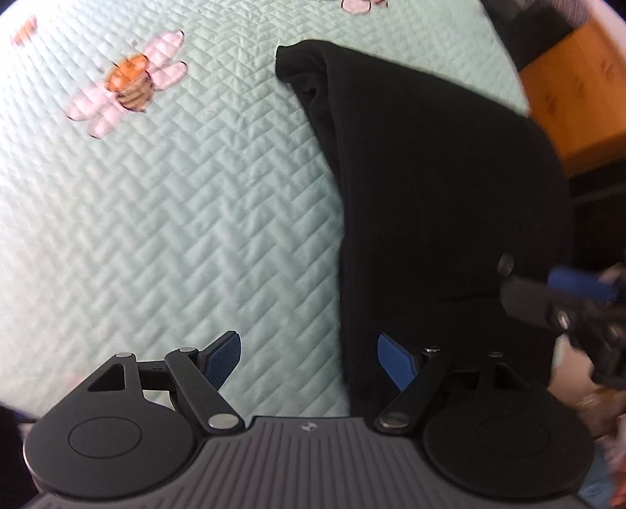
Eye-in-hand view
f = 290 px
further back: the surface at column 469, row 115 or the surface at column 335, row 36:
surface at column 335, row 36
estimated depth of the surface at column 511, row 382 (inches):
2.8
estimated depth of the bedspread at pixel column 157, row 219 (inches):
9.3
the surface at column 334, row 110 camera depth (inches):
8.4
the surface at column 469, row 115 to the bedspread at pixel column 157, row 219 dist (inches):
12.5
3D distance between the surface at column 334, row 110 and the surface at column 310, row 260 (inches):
5.1
